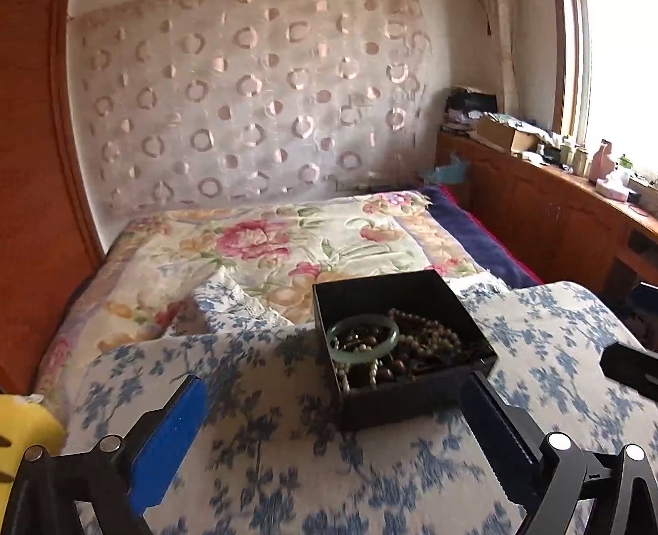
Depth to the spot at (110, 178), please. -> 5.5 ft
Which one's further back, the spot at (381, 215) or the spot at (309, 279)? -> the spot at (381, 215)
Which of the spot at (399, 169) and the spot at (282, 416) is the camera farther from? -> the spot at (399, 169)
Give me the depth of the spot at (405, 25). -> 5.2 ft
